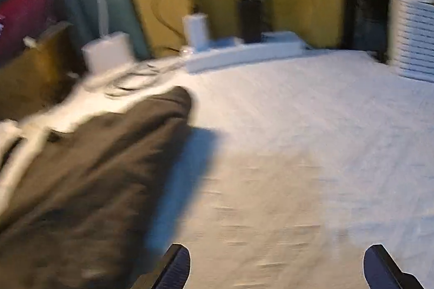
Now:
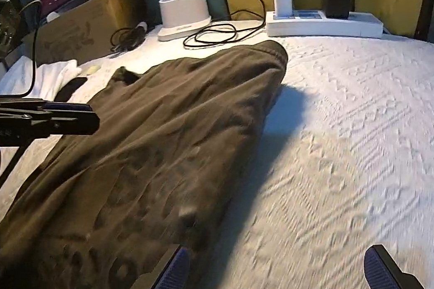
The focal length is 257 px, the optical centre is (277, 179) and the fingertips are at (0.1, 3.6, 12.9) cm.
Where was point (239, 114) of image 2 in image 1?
[139, 173]
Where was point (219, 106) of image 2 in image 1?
[123, 164]
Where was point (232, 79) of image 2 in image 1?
[138, 133]
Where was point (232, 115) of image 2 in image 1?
[133, 174]
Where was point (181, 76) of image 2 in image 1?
[97, 133]
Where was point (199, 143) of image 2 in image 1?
[105, 206]
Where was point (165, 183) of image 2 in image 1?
[77, 246]
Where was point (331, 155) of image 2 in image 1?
[234, 202]
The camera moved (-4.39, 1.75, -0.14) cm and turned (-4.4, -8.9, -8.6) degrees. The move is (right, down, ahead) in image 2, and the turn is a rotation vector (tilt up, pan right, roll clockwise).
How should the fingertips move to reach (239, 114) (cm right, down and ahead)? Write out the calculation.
Match in image 1: (139, 173)
Lens distortion: too large to triangulate
Depth ≈ 17.6 cm
Right of the camera ≈ -2.7 cm
Down from the camera ≈ -4.6 cm
From the fingertips = (right, down, depth) − fingertips = (-2.7, -4.6, 17.6) − (0.1, 3.6, 12.9) = (-2.8, -8.2, 4.7) cm
Is that point where the fingertips would close? no
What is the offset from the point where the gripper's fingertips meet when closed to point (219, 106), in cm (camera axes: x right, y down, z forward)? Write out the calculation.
Match in image 1: (123, 164)
Lens distortion: too large to triangulate
Depth ≈ 18.1 cm
Right of the camera ≈ -4.3 cm
Down from the camera ≈ -5.4 cm
From the fingertips = (right, down, depth) − fingertips = (-4.3, -5.4, 18.1) − (0.1, 3.6, 12.9) = (-4.4, -9.0, 5.2) cm
Is that point where the fingertips would close? no
